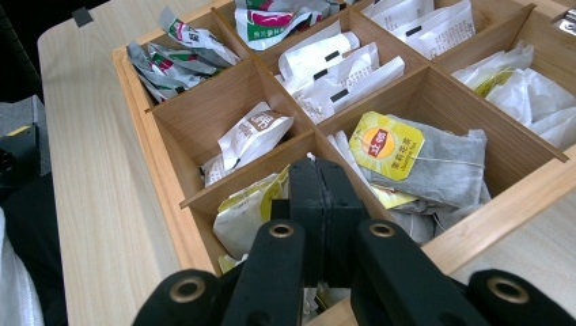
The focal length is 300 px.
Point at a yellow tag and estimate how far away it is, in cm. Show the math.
Location: (386, 141)
Edge pixels: (355, 131), (413, 158)
Size in the image = √((413 − 355)² + (158 − 131)²) = 64 px
Physical size ≈ 3.0 cm
Depth = focal length × physical size / size in the image = 300 × 3.0 / 64 = 14.1 cm
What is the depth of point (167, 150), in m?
0.155
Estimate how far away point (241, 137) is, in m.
0.176
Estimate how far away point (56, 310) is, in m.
0.251
